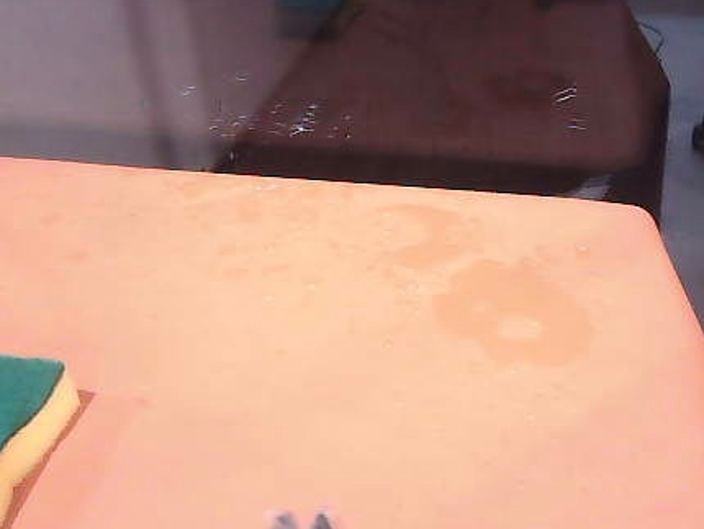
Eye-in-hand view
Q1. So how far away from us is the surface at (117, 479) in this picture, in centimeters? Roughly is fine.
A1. Approx. 32 cm

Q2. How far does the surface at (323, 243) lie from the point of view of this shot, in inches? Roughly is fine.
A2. Approx. 18 in

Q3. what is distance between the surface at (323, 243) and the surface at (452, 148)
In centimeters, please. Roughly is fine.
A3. Approx. 15 cm

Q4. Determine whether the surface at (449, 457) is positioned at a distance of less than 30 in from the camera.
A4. Yes

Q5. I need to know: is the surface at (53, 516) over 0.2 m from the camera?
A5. Yes

